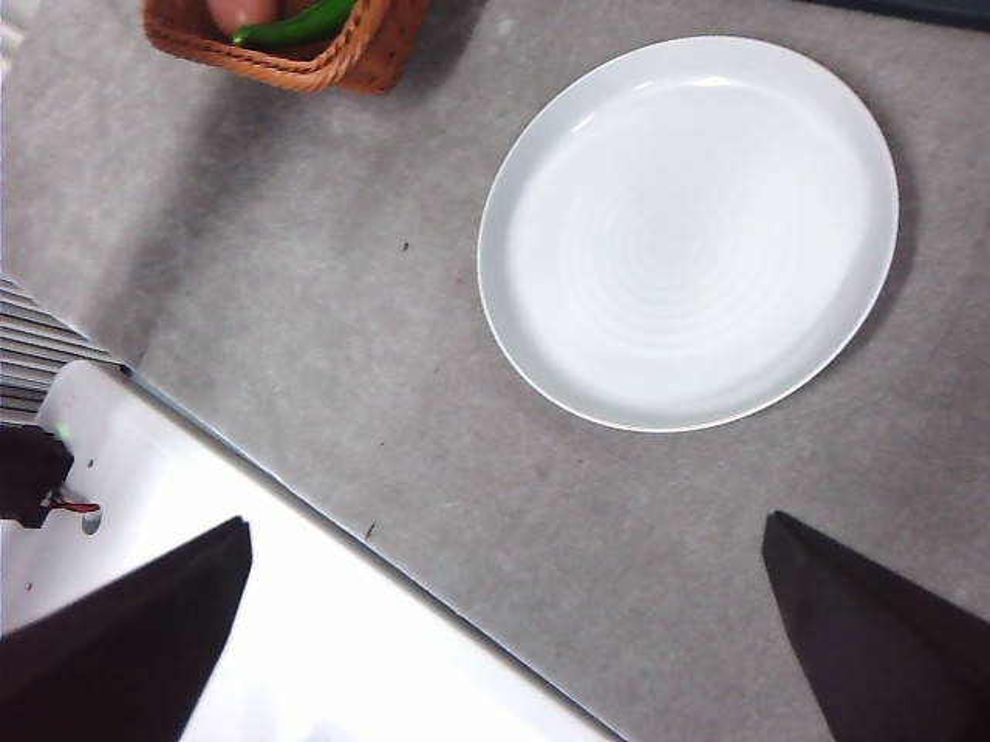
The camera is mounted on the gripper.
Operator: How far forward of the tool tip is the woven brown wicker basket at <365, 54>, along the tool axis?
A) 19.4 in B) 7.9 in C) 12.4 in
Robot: C
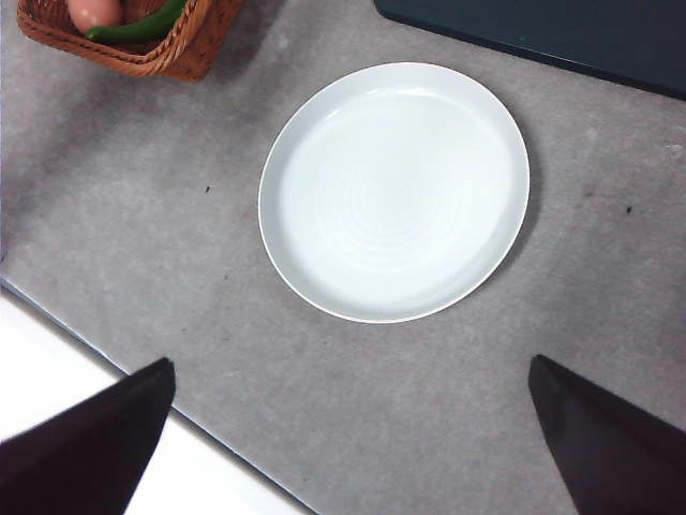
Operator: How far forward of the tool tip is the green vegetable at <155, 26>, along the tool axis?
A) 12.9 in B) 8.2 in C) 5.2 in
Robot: A
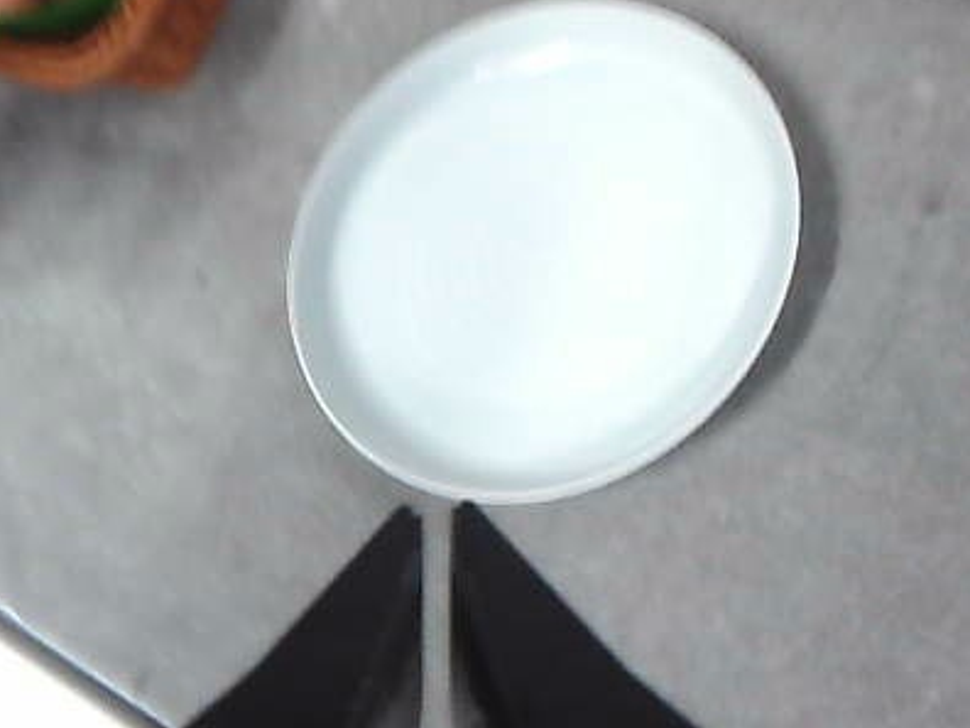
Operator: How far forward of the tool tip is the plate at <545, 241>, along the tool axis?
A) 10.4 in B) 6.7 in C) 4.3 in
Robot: A
